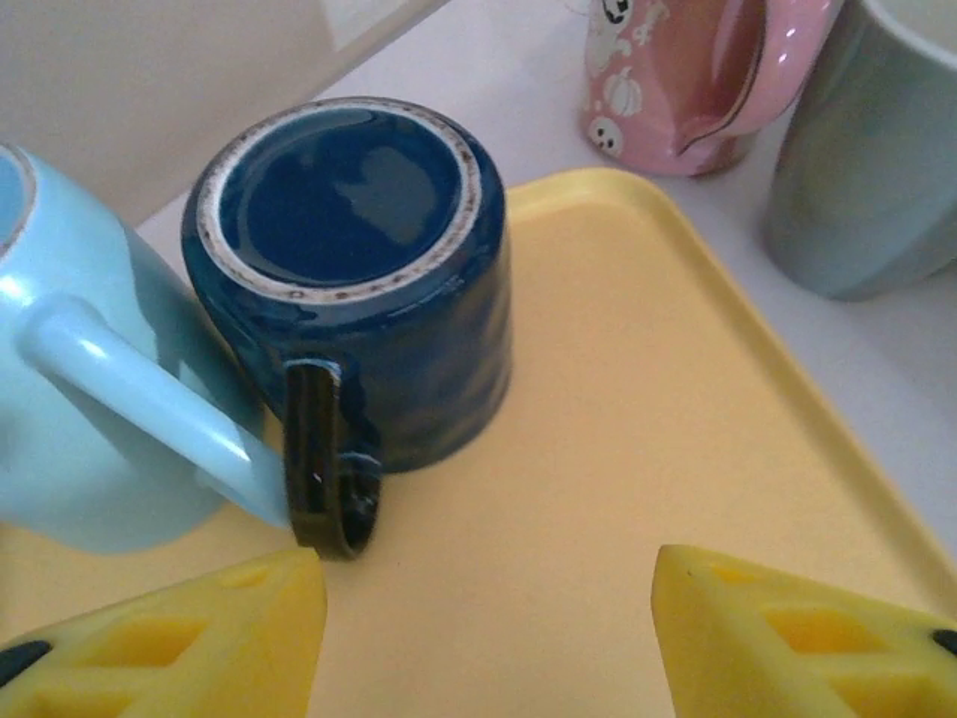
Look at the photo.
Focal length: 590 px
Prompt: Between the handle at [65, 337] and the yellow plastic tray at [660, 422], which object is the closer one to the gripper's fingertips?
Response: handle

Prompt: Which side of the dark blue glazed ceramic mug is the yellow plastic tray at [660, 422] on in the image, left or right?
Response: right

Prompt: In this photo, which way must the yellow plastic tray at [660, 422] travel vertically to reach the dark blue glazed ceramic mug: up or down?
Response: up

